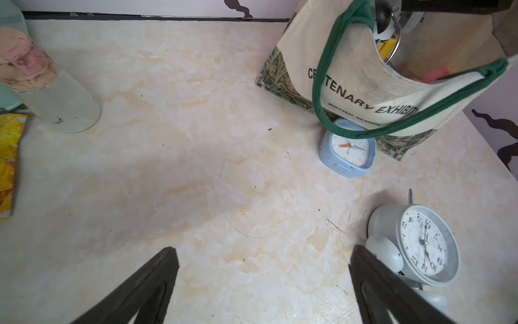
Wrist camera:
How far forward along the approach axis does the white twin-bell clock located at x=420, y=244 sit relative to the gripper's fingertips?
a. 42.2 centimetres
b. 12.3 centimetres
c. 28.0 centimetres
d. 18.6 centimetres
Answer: b
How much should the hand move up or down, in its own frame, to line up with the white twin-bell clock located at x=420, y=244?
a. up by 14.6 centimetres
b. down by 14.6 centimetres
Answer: b
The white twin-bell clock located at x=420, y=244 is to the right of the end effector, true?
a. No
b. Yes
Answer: b
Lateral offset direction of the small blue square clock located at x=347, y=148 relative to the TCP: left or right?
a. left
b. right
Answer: b
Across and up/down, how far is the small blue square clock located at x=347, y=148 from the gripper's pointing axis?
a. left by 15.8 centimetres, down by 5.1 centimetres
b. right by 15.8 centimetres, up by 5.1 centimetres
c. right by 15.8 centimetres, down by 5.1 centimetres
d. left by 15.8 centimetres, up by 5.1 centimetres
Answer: c
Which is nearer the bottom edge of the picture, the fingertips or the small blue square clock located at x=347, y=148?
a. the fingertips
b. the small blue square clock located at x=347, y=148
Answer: a
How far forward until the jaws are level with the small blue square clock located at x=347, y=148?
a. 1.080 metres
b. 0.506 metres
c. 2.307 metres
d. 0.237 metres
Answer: d
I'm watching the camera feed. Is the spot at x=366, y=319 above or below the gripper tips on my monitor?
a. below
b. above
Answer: a
